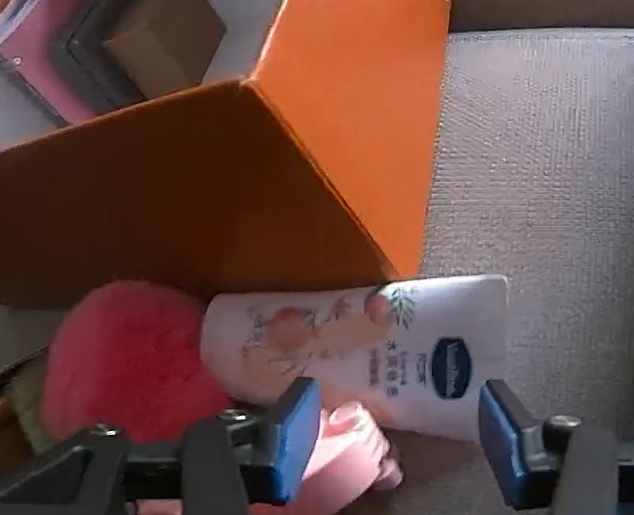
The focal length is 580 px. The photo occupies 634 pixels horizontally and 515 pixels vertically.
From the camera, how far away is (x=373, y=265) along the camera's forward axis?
0.20 m

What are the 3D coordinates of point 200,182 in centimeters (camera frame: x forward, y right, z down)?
(16.9, -3.4, -2.1)

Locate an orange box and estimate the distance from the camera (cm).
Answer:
(191, 192), 17.6 cm

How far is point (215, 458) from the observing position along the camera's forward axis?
84 millimetres

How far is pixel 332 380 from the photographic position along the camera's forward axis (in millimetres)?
199

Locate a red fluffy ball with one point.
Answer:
[126, 360]

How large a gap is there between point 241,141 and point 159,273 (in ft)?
0.34

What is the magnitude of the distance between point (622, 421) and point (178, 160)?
15.8 centimetres

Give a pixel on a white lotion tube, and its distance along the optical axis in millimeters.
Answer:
[364, 342], 197 millimeters

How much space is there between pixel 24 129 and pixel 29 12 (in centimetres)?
8.5

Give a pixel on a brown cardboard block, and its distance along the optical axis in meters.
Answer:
(167, 34), 0.336 meters

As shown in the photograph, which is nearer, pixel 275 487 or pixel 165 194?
pixel 275 487

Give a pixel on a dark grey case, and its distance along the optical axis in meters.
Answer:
(92, 43), 0.329 meters

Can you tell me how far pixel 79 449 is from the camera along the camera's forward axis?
0.08 meters

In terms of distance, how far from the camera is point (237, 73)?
34.4 cm

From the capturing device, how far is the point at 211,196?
0.17 m

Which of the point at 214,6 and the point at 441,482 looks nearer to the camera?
the point at 441,482

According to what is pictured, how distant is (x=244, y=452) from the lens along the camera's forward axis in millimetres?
95

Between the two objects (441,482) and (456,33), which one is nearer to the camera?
(441,482)

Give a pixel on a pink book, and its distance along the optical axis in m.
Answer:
(43, 51), 0.337 m

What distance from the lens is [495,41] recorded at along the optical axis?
0.900ft

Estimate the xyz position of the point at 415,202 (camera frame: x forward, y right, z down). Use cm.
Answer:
(22.3, 3.7, -2.1)

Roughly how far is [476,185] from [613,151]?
5.9 cm
